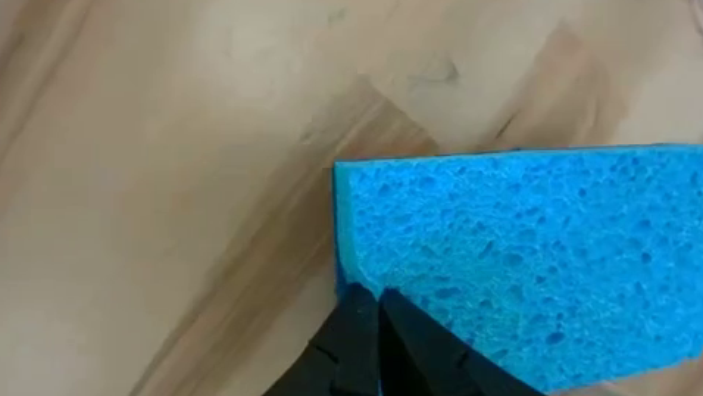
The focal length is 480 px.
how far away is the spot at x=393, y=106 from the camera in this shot approx. 13.1 cm
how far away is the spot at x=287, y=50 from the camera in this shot approx. 11.4 cm
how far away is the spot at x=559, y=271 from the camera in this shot approx. 13.2 cm
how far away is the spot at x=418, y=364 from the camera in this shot approx. 6.9 cm
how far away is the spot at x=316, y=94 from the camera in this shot approx. 12.0 cm
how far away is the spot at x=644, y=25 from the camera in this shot approx. 16.3 cm
